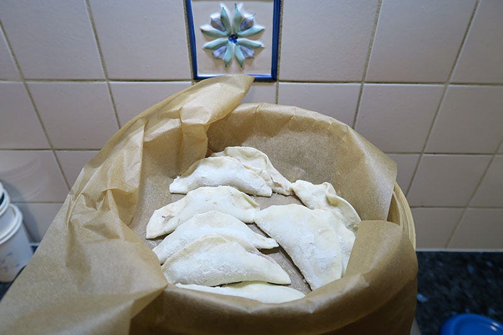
To grasp the white ceramic tile at (75, 113), what opening width is needed?
A: 69 mm B: 109 mm
Answer: B
How far from the flour-dusted dumpling at (253, 291) is the white ceramic tile at (75, 113)?
A: 823 mm B: 178 mm C: 297 mm D: 494 mm
Answer: C
Whats the length of the flour-dusted dumpling at (253, 291)
A: 53 mm B: 100 mm C: 188 mm
Answer: B
How far away does the white ceramic tile at (75, 113) sit from the point where this was shot?
A: 733 mm B: 465 mm
Answer: B
